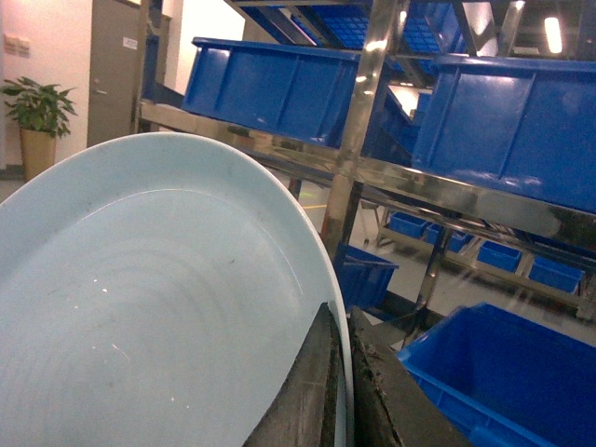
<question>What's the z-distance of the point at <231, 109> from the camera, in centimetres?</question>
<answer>88.5 centimetres.</answer>
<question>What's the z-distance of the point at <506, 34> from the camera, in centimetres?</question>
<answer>116.6 centimetres.</answer>
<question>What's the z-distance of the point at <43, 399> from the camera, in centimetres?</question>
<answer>12.4 centimetres.</answer>
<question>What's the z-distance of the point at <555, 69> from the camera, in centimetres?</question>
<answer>49.8 centimetres.</answer>
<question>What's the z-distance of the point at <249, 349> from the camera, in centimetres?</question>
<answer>11.2 centimetres.</answer>
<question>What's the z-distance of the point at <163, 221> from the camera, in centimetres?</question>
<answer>14.0 centimetres.</answer>
